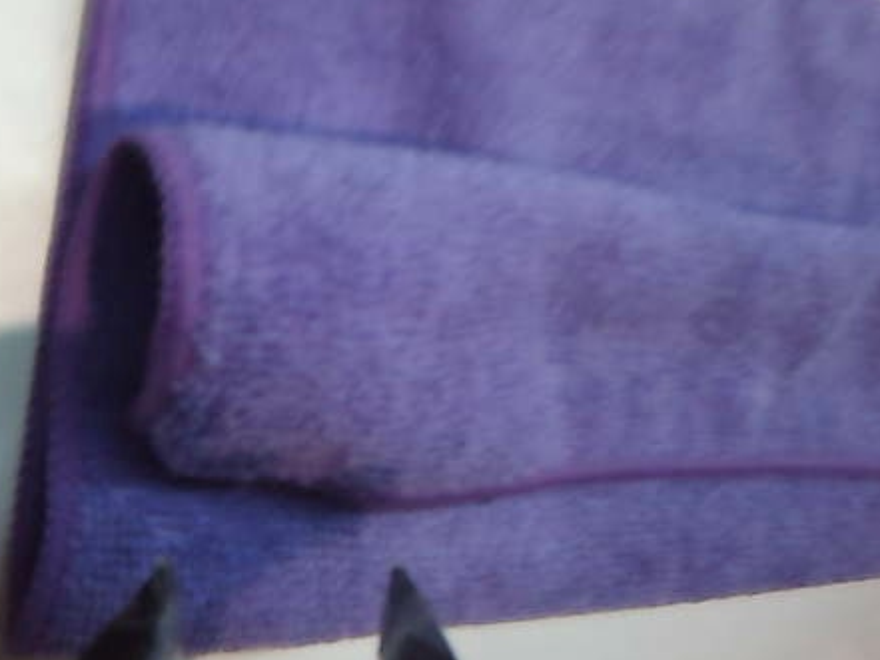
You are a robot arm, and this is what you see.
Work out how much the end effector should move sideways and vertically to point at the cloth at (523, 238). Right: 0.034 m, then up: 0.006 m.
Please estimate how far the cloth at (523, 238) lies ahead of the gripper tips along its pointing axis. Around 0.069 m.
